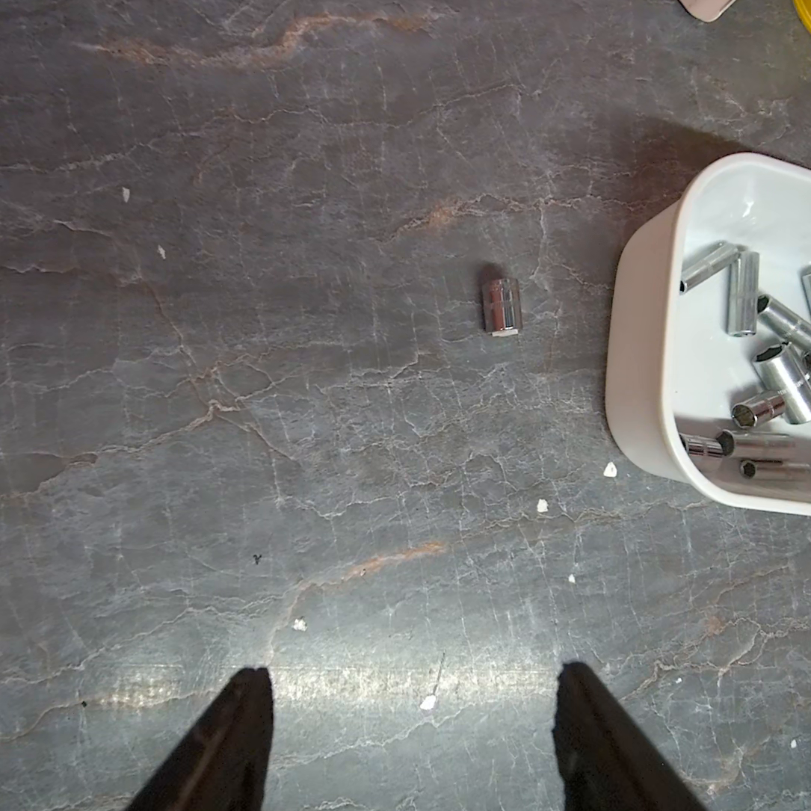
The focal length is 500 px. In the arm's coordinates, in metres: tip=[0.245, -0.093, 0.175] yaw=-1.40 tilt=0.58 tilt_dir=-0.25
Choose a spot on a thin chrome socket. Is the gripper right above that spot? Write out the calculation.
Thin chrome socket: pixel (778, 362)
Going straight down, the gripper lands at: (327, 529)
Offset right in the picture ≈ 0.273 m
Offset up in the picture ≈ 0.086 m
Picture right, in the arm's axes = (cos(yaw), sin(yaw)) = (cos(-1.40), sin(-1.40)) = (0.170, -0.985)
Picture up, in the arm's axes = (-sin(yaw), cos(yaw)) = (0.985, 0.170)
Move = offset right × picture right + offset up × picture up = 0.273 × (0.170, -0.985) + 0.086 × (0.985, 0.170) = (0.131, -0.254) m
Target = tip + move = (0.245, -0.093) + (0.131, -0.254) = (0.376, -0.347) m
Distance to move = √(0.131² + (-0.254)²) = 0.286 m
Lined up (within 0.02 m)? 0.286 ≥ 0.02, so no
